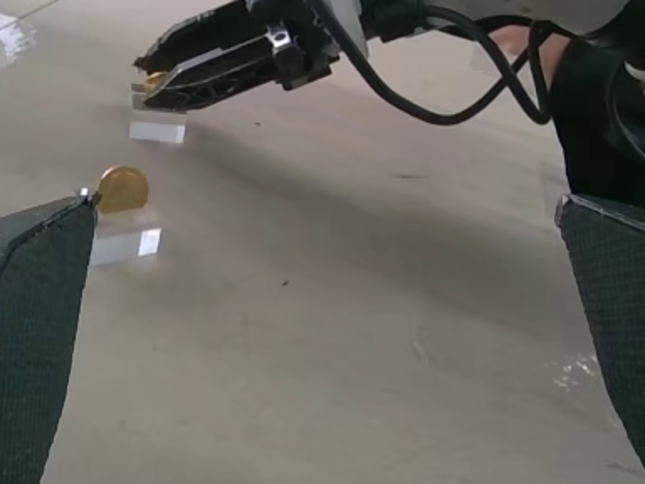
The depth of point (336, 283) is 300 mm.
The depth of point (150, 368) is 236 mm.
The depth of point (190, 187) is 326 mm.
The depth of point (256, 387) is 243 mm.
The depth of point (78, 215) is 92 mm.
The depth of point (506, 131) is 470 mm.
